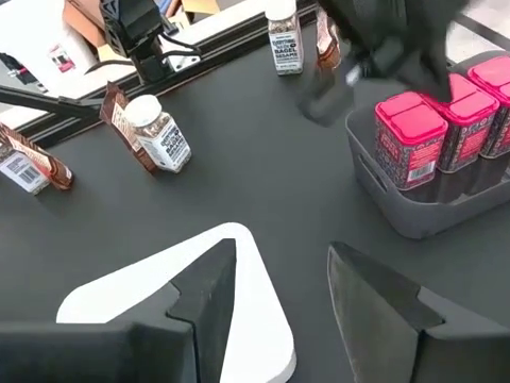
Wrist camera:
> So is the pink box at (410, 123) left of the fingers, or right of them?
right
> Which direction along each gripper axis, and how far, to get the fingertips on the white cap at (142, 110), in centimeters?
left by 14.7 cm, then up by 0.3 cm, then forward by 33.6 cm
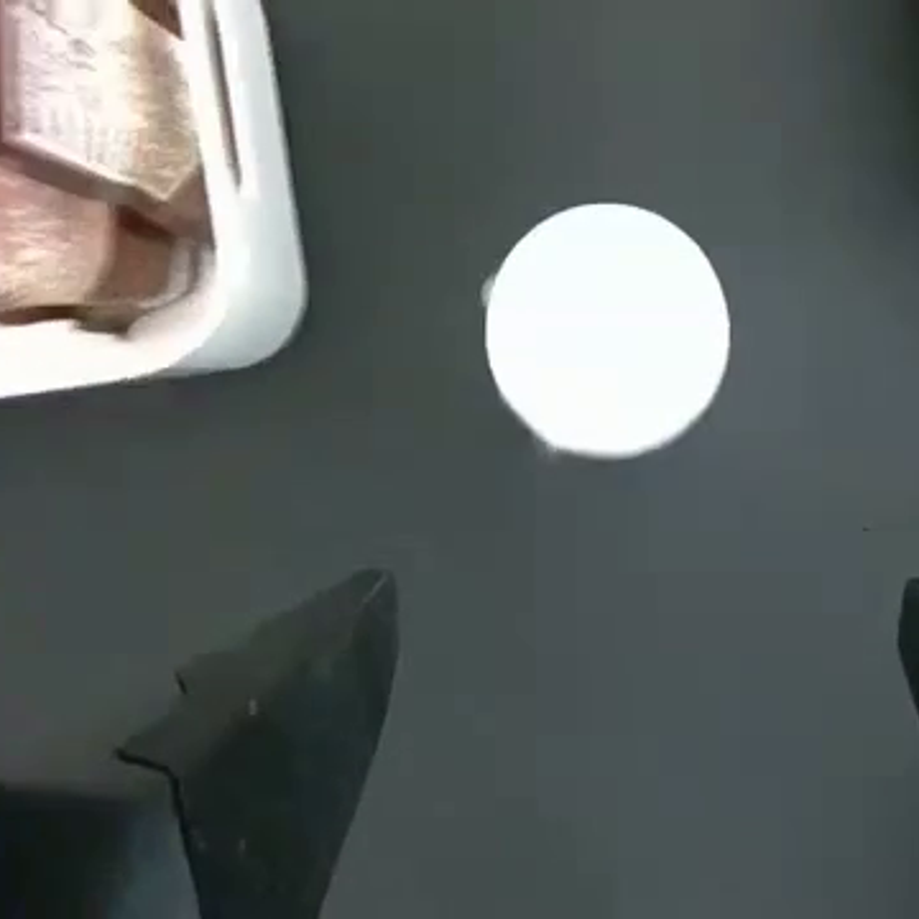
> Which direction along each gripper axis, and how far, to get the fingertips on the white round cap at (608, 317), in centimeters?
left by 0.6 cm, then up by 2.8 cm, then forward by 5.1 cm
